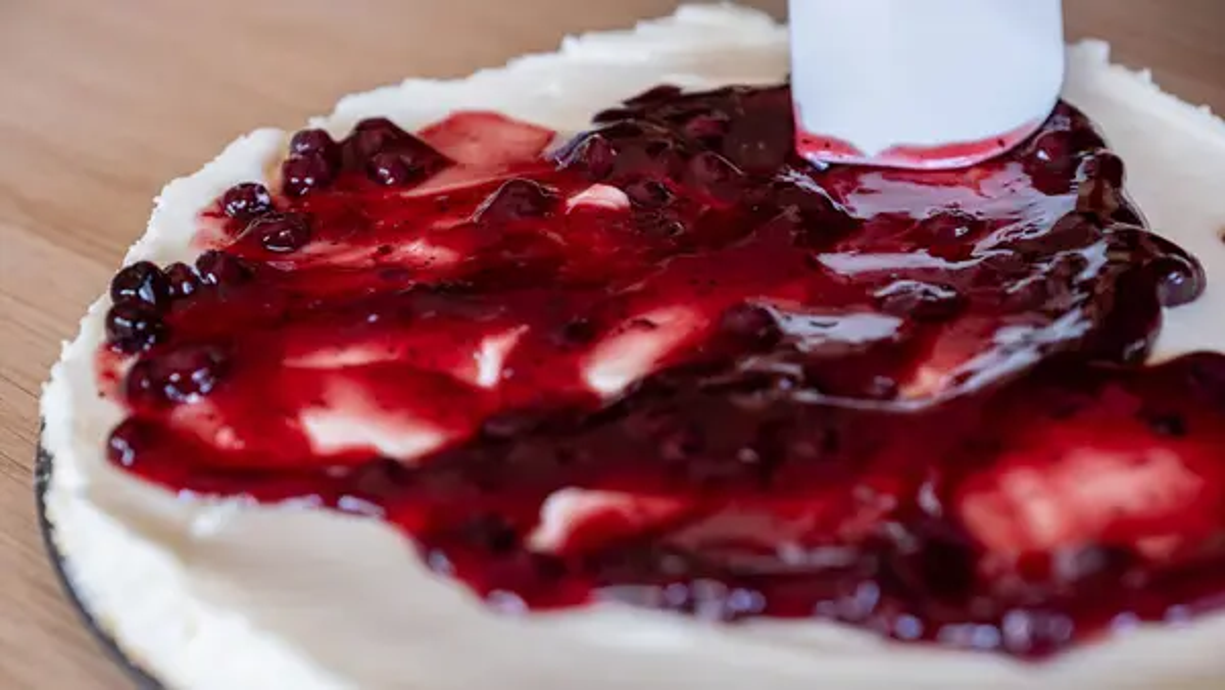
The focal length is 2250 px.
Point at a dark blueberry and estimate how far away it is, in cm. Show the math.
Location: (176, 374)
Edge pixels: (125, 388), (225, 362)
Apparent size = √((225 − 125)² + (388 − 362)²) = 103 px
Real size ≈ 1.5 cm
Distance = focal length × real size / apparent size = 2250 × 1.5 / 103 = 32.8 cm
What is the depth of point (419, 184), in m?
0.383
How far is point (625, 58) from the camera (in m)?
0.430
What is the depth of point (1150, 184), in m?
0.371
